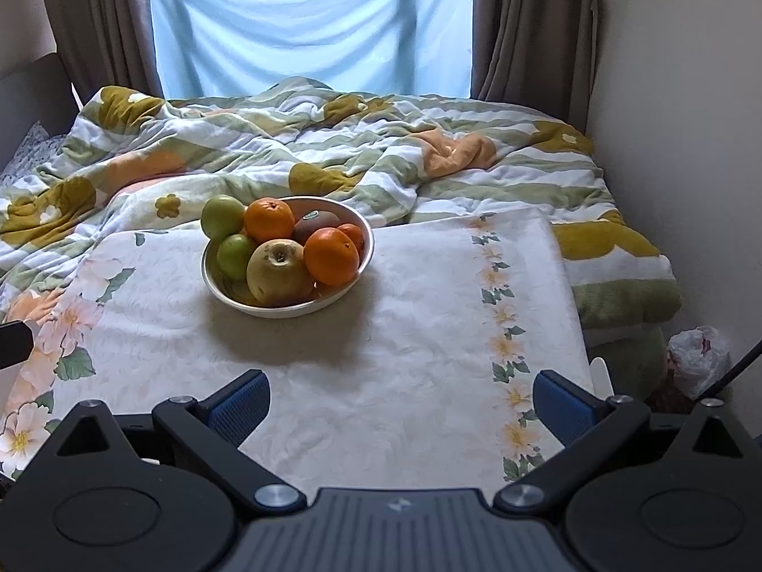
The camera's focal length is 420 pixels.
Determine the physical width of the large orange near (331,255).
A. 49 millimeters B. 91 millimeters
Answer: A.
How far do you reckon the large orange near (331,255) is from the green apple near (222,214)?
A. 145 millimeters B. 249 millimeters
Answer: A.
